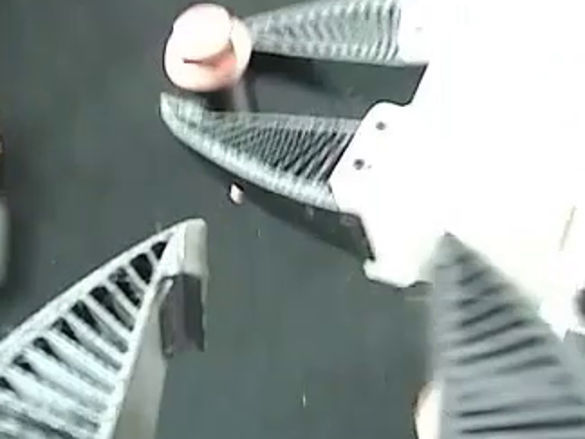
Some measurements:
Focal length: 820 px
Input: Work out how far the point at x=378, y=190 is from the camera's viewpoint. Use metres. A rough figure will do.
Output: 0.21 m
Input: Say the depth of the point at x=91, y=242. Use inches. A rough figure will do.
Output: 15 in
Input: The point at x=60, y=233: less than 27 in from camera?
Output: Yep
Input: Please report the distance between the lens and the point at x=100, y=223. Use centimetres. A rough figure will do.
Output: 38 cm
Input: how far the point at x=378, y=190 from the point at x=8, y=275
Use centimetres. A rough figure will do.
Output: 21 cm
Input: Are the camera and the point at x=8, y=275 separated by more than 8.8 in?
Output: Yep
